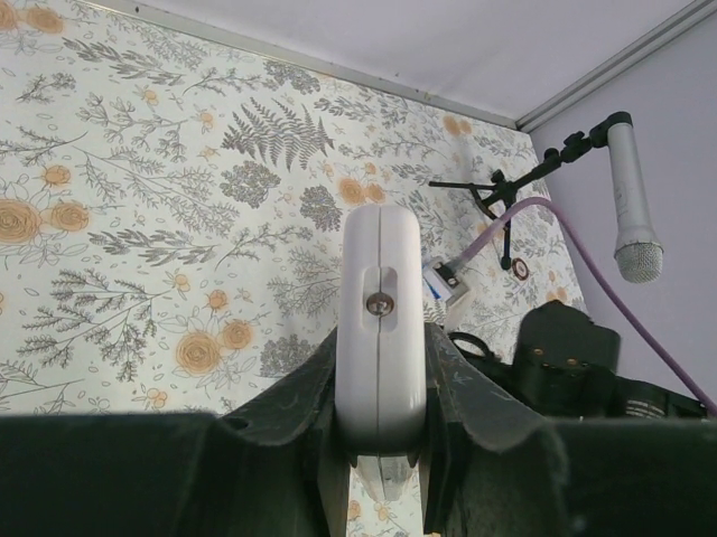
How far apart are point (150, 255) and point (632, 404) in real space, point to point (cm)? 43 centimetres
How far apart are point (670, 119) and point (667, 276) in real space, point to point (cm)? 27 centimetres
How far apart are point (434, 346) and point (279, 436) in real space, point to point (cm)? 6 centimetres
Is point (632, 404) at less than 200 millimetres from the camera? no
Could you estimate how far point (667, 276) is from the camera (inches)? 31 inches
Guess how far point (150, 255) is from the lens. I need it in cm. 46 centimetres
